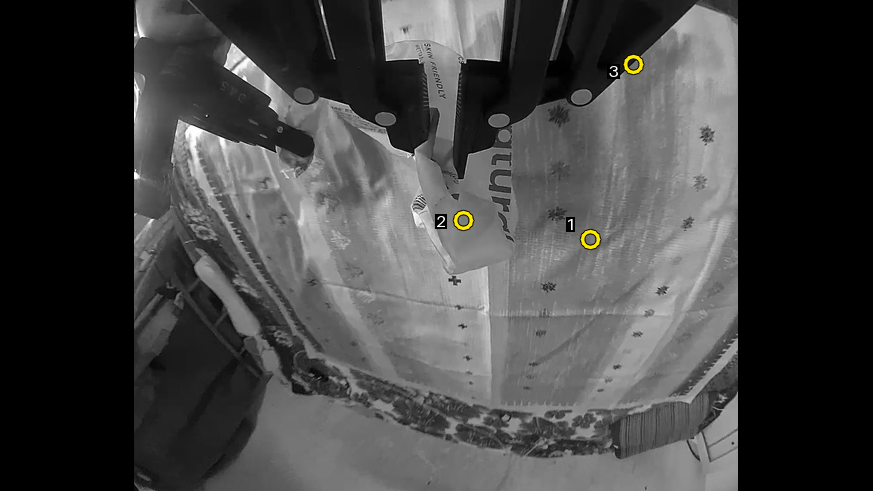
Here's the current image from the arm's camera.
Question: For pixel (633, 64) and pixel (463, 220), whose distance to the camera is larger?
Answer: pixel (633, 64)

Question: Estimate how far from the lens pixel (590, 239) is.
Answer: 29.2 cm

